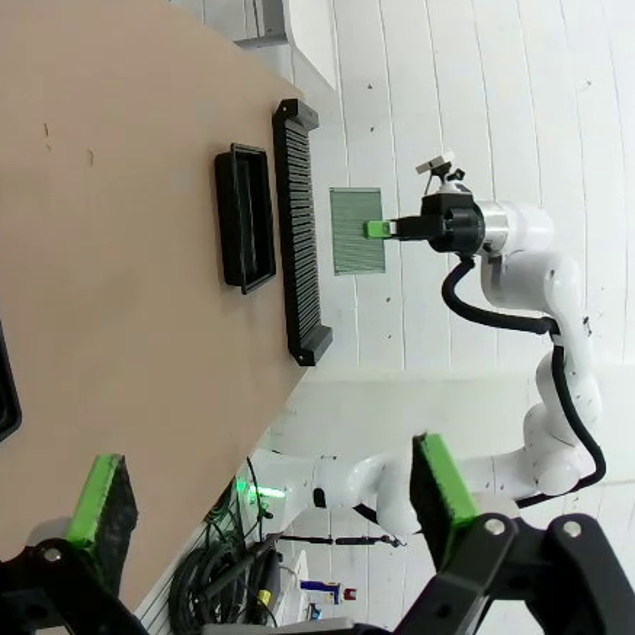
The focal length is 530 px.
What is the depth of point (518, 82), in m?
1.798
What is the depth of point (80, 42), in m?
0.366
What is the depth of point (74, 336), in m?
0.370
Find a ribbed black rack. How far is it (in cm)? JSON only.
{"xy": [295, 119], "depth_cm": 89.2}
